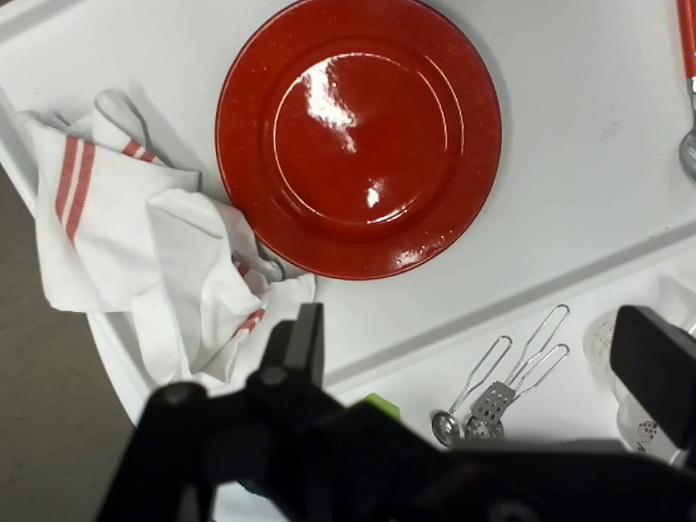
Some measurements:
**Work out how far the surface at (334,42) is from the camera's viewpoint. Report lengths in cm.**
Maybe 46.7cm.

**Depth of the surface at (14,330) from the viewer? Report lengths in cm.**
That's 136.1cm.

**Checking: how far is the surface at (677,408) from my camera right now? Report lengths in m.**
Looks like 0.128m.

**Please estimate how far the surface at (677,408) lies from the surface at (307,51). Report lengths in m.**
The distance is about 0.422m.

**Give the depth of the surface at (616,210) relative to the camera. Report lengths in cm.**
50.0cm or so.

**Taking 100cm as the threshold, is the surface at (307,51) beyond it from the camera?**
Nope.

